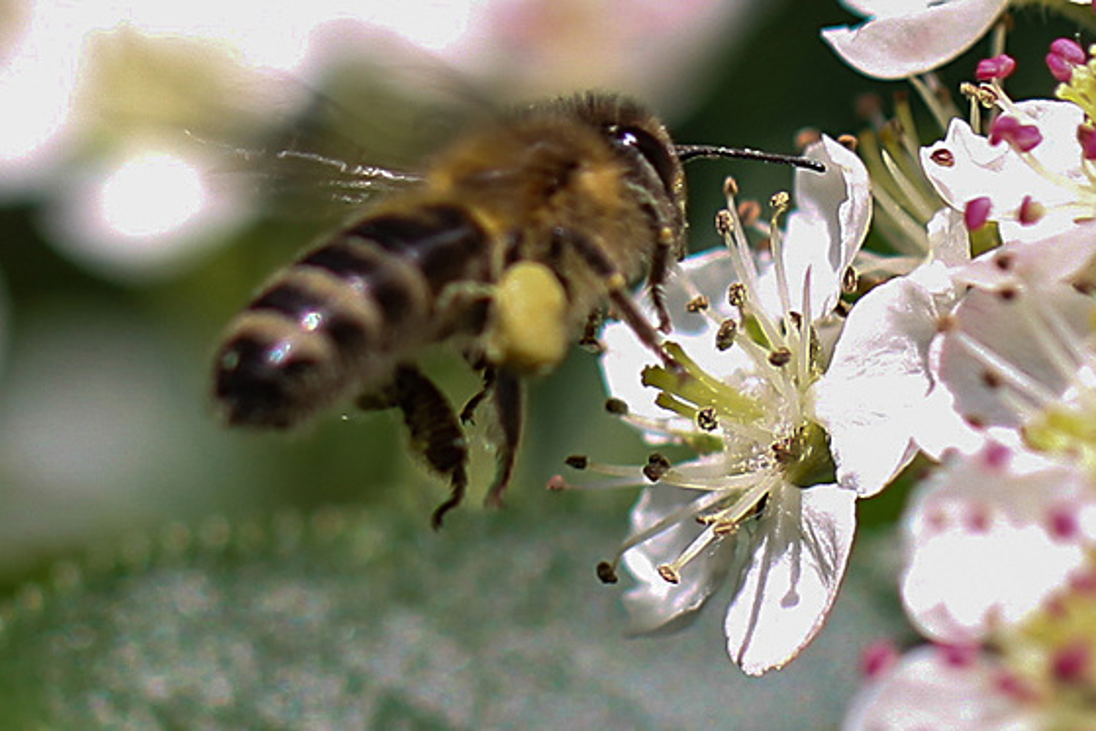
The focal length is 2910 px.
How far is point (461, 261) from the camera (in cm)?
6.5
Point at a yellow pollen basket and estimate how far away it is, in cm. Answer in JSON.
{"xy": [528, 320], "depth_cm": 6.3}
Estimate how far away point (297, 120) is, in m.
0.075
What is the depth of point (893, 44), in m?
0.069
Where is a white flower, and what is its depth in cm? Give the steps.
Pixel: (746, 430)
Endpoints: (730, 653), (816, 144)
Size in pixels = √((816 − 730)² + (653 − 144)²) = 516 px
Actual size ≈ 1.2 cm
Distance = focal length × actual size / size in pixels = 2910 × 1.2 / 516 = 6.8 cm
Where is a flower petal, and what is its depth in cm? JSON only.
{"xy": [881, 381], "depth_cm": 6.5}
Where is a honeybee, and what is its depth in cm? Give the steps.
Pixel: (473, 275)
Endpoints: (226, 416), (814, 163)
Size in pixels = √((814 − 226)² + (416 − 163)²) = 640 px
Actual size ≈ 1.4 cm
Distance = focal length × actual size / size in pixels = 2910 × 1.4 / 640 = 6.4 cm
